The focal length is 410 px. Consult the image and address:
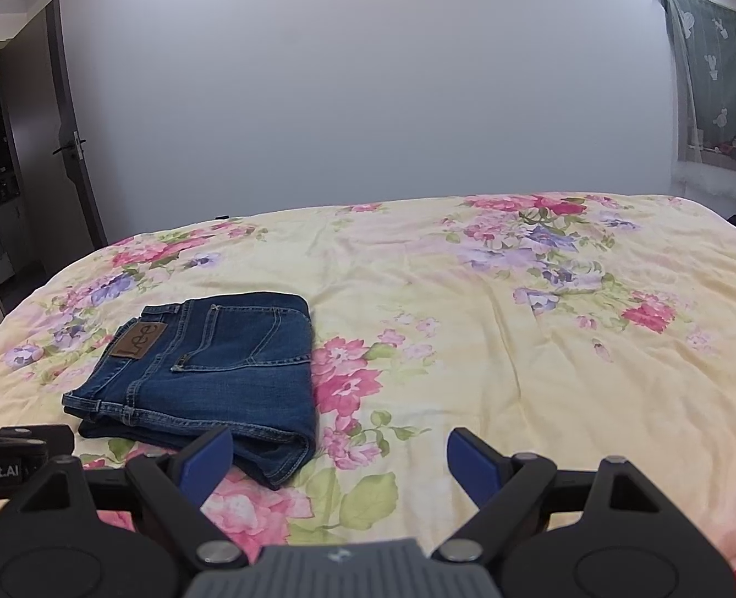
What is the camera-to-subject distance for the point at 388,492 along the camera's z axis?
29.3cm

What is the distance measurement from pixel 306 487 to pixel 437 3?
2.063 m

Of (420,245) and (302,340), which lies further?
(420,245)

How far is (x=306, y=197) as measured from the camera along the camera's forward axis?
6.869ft

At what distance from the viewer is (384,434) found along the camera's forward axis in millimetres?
346

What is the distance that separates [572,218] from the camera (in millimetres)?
743

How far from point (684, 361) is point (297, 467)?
43.0 cm

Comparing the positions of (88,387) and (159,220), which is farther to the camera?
(159,220)

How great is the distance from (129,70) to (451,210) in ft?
7.009

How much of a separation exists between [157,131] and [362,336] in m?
2.158

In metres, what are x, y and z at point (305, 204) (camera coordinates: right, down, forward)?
(-0.322, -0.497, 2.109)

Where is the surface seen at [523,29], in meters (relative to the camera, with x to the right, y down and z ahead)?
(0.767, -1.316, 1.573)

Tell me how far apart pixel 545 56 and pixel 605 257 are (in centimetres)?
158.1

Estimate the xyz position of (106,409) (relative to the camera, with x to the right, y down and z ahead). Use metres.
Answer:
(-0.258, 0.105, 0.338)

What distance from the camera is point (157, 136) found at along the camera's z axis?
2.006 m

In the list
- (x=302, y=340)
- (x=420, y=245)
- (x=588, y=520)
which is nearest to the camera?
(x=588, y=520)

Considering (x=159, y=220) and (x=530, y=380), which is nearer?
(x=530, y=380)

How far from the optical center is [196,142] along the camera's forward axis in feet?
6.603

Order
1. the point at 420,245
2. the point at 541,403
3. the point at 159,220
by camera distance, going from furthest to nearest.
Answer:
1. the point at 159,220
2. the point at 420,245
3. the point at 541,403

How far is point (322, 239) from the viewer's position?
2.563 ft

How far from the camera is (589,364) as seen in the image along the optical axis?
1.287 ft

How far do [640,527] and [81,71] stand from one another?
114.67 inches

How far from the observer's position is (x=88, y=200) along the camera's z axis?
1.900 meters
